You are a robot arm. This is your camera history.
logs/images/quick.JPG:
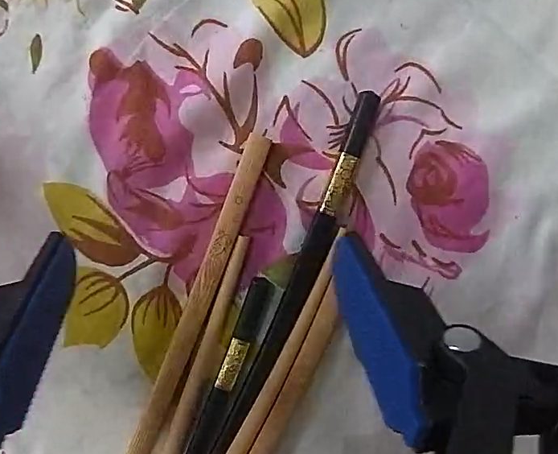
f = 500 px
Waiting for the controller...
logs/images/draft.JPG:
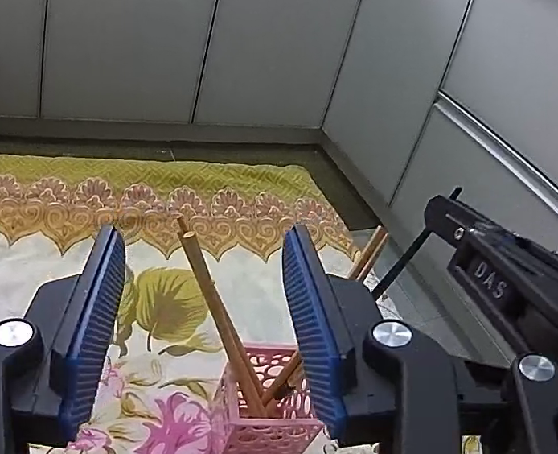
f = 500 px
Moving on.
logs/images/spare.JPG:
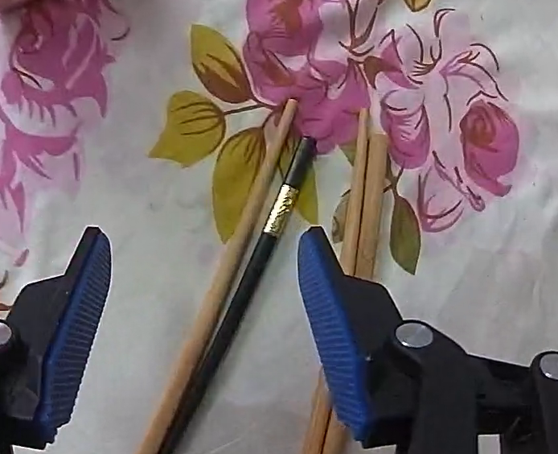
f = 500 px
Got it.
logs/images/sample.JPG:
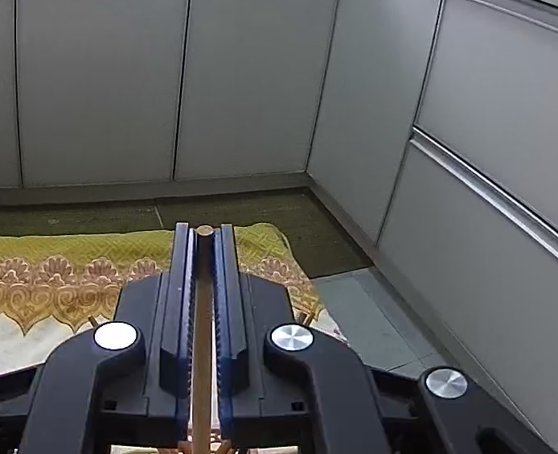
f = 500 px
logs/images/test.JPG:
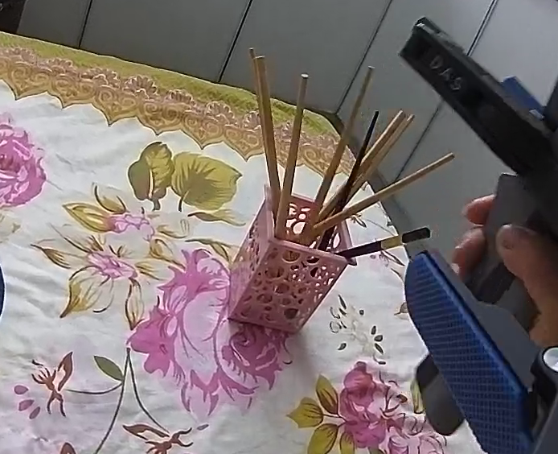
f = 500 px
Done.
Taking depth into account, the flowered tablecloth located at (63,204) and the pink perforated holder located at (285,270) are 21.6 cm apart.
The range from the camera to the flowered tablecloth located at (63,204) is 43.8 cm.
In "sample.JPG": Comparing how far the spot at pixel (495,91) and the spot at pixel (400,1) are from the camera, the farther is the spot at pixel (400,1).
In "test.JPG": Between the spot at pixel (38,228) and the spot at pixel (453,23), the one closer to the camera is the spot at pixel (38,228).
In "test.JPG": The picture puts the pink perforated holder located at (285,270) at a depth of 40.2 cm.
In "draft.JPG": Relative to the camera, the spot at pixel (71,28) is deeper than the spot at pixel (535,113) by 17.6 cm.
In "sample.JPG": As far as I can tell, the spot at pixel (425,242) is 104.6 cm from the camera.
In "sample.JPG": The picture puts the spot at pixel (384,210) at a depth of 116.9 cm.
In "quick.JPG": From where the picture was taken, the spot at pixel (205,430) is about 17.1 cm away.
